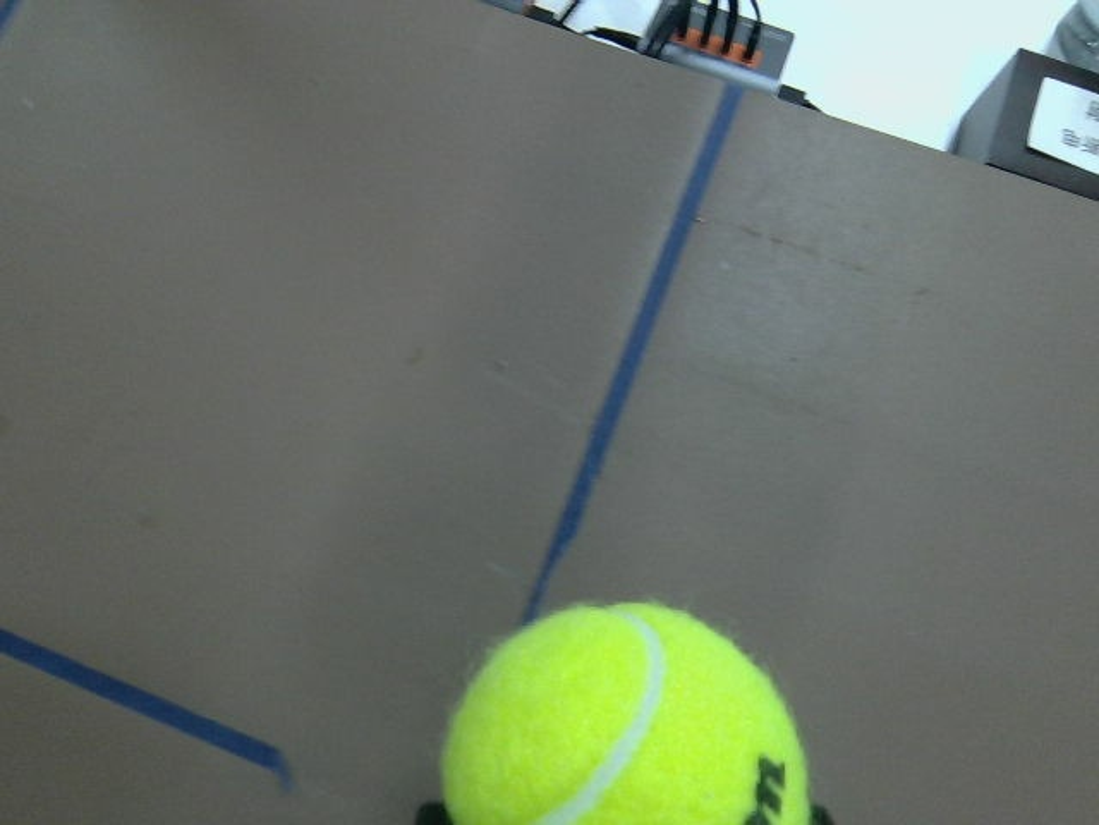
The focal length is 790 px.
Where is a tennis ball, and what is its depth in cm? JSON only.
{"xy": [620, 714], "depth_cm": 14.0}
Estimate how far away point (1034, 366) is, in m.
0.389
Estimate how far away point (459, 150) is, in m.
0.423
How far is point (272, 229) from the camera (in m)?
0.418
